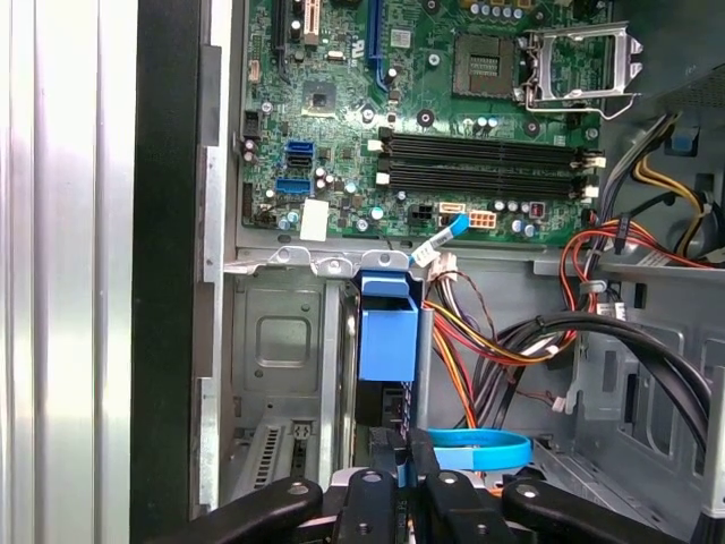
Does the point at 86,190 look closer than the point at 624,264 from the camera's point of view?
No

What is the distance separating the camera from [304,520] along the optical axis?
98mm

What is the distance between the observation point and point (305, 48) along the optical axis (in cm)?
29.1

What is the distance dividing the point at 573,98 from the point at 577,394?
0.20 m

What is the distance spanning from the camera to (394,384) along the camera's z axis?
171mm

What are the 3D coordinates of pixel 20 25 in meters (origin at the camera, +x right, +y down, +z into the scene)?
(-0.225, -0.166, 0.293)

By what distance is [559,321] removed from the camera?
0.27 meters

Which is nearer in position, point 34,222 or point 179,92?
point 179,92

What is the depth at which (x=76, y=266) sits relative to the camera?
306 millimetres

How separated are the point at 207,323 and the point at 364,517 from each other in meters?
0.09

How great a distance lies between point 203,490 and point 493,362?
18.5 cm

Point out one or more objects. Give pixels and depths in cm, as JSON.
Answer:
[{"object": "motherboard", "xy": [431, 113], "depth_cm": 30.1}, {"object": "disk", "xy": [385, 346], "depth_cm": 16.5}]

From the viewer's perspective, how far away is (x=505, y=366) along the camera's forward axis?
277 millimetres

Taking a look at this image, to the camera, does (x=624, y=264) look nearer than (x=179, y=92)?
No

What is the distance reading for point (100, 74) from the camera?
11.77 inches

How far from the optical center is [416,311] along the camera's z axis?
0.17 m

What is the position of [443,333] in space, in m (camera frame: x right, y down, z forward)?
(0.047, 0.033, 0.264)

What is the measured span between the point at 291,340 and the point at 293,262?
168 mm
